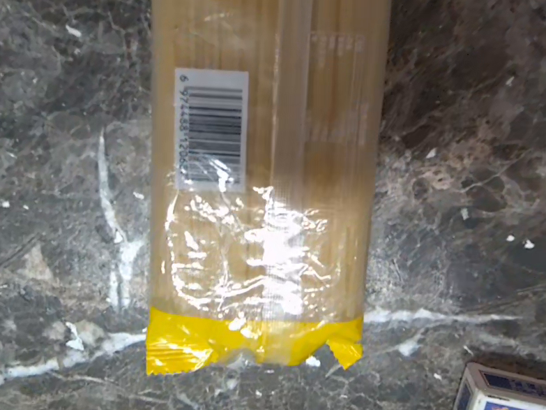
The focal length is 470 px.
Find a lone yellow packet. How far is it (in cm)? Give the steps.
Position in the image: (264, 40)
Edge pixels: (153, 59), (385, 63)
Apparent size = √((385 − 153)² + (63 − 59)²) = 232 px
Real size ≈ 7.7 cm
Distance from the camera = focal length × real size ÷ apparent size = 470 × 7.7 ÷ 232 = 15.6 cm
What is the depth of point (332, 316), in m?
0.175
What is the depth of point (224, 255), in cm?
16.7
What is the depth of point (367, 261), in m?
0.181
